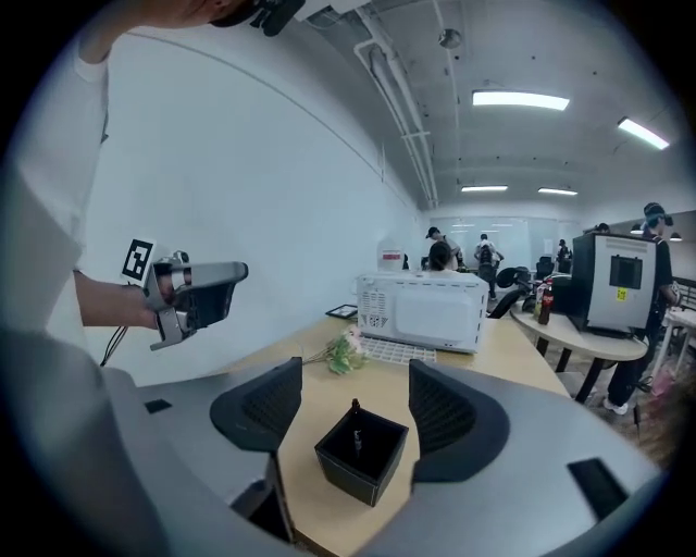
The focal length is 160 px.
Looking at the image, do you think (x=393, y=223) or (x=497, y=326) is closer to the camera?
(x=497, y=326)

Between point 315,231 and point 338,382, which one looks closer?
point 338,382

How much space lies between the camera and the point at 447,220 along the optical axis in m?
4.901

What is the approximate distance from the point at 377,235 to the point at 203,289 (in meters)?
1.912

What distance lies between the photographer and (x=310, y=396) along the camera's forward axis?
366 millimetres

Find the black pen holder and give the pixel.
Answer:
(362, 450)

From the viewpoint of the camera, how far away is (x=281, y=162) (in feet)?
2.453

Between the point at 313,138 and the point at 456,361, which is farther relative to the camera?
the point at 313,138

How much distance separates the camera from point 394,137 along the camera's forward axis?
260.7 centimetres

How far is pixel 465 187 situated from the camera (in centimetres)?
351.7

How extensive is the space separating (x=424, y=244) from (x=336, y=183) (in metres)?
4.992

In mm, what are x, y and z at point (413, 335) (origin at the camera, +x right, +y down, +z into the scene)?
(223, 194, 548)

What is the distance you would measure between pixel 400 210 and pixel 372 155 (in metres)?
1.301

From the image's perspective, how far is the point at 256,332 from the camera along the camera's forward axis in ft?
2.284

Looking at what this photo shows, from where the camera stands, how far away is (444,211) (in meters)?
4.901

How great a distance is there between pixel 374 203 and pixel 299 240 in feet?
4.164

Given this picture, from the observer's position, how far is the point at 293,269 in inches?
35.01

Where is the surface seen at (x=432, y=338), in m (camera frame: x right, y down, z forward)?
(0.278, 0.199, 0.515)
